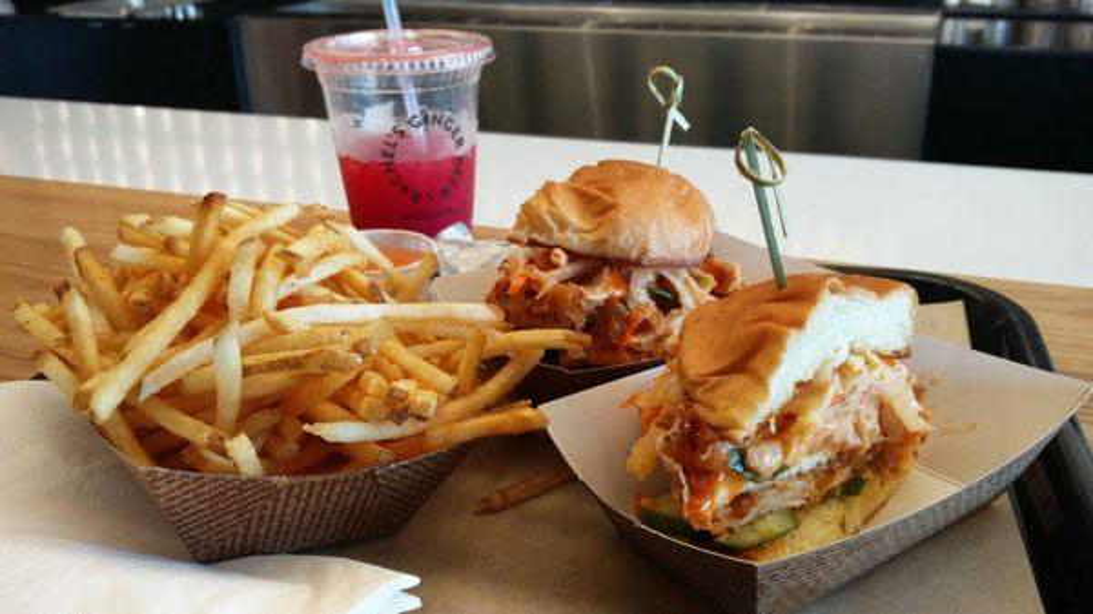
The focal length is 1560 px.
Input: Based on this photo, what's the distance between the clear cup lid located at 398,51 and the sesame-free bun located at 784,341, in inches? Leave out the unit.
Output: 14.2
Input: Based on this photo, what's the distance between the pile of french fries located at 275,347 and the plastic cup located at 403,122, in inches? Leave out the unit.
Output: 10.9
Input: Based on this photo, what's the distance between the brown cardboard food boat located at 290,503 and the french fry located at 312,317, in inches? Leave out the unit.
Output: 2.7
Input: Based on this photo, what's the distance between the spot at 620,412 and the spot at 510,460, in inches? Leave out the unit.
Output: 2.4
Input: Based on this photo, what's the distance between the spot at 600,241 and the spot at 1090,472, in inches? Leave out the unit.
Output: 8.0
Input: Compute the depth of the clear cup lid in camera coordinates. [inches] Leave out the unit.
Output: 31.1
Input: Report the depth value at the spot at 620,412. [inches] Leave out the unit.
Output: 22.6
